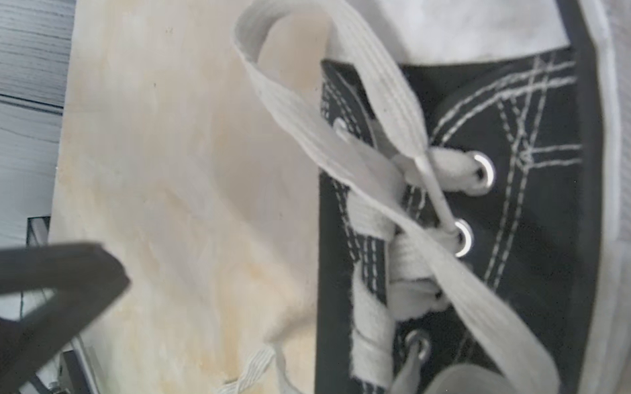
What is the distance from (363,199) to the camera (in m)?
0.10

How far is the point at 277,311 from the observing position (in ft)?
0.69

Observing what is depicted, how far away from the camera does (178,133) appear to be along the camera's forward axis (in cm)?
28.9

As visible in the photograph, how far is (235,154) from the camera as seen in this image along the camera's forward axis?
0.776ft

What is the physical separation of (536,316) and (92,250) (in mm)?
101

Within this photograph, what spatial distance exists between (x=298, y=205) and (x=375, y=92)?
103mm

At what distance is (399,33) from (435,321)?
2.53 inches

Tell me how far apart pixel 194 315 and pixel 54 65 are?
38.3cm

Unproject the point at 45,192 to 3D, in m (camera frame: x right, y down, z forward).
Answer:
(-0.324, -0.008, 0.602)

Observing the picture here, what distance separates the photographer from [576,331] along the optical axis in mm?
80

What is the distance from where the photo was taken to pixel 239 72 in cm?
23.1

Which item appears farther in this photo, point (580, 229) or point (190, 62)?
point (190, 62)

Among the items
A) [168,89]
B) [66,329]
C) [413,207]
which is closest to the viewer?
[413,207]

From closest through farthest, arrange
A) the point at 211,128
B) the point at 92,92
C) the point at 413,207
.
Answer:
the point at 413,207
the point at 211,128
the point at 92,92

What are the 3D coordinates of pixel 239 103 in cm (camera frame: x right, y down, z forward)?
(-3.6, -4.4, 23.3)

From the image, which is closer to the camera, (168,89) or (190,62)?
(190,62)

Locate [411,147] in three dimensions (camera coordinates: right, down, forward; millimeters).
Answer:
(21, -10, 95)

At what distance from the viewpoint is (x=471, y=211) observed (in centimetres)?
9.5

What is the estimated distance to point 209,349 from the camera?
0.26 m

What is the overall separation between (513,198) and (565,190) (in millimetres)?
11

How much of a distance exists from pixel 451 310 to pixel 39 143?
23.08 inches

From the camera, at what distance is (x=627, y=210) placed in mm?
73

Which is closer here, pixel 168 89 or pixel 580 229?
pixel 580 229
